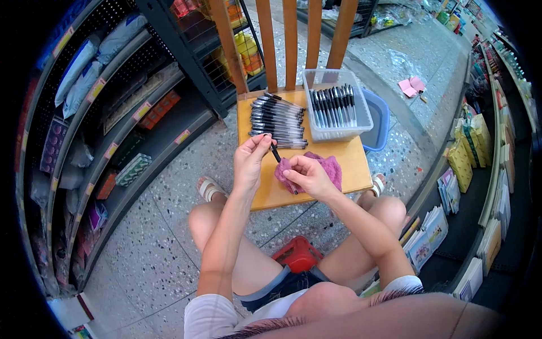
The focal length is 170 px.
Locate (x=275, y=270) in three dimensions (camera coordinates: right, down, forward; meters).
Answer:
(-0.010, 0.306, 0.477)

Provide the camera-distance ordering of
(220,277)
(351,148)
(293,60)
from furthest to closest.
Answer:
1. (351,148)
2. (293,60)
3. (220,277)

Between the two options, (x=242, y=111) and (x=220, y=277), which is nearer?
(x=220, y=277)

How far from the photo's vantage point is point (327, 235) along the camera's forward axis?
801 mm

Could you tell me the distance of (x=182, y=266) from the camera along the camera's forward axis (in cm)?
77.4

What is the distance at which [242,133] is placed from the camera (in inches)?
19.29

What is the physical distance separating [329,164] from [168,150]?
0.761m

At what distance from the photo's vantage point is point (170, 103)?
0.737m

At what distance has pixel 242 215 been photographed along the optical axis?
1.102 ft

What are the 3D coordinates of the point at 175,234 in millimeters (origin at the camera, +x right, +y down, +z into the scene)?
(-579, 349, 803)

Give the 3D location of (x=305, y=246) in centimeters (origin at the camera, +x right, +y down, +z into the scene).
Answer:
(11.4, 32.6, 70.6)

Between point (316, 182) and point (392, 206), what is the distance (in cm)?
23.3

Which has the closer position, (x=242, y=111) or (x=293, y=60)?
(x=293, y=60)

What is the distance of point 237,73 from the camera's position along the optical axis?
432 mm

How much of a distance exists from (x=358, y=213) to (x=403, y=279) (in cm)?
17.2

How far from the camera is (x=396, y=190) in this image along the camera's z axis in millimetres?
824

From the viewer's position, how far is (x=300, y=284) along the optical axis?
1.401 feet

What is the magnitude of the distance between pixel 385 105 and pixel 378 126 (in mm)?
131

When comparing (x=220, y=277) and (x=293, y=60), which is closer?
(x=220, y=277)

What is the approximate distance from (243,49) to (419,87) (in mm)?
1289

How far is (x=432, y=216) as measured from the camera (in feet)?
2.029

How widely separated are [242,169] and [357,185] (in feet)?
1.059

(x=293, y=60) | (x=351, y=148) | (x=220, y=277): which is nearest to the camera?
(x=220, y=277)
